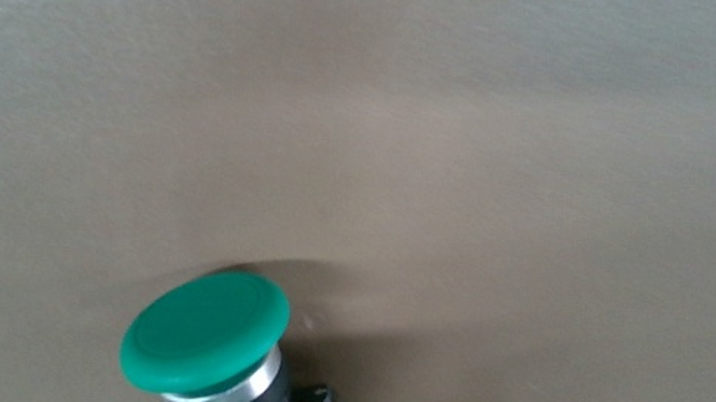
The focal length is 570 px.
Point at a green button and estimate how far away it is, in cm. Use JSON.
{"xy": [209, 330], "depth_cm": 12.8}
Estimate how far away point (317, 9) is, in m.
0.120
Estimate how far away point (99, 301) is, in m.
0.151
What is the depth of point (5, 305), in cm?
15.3
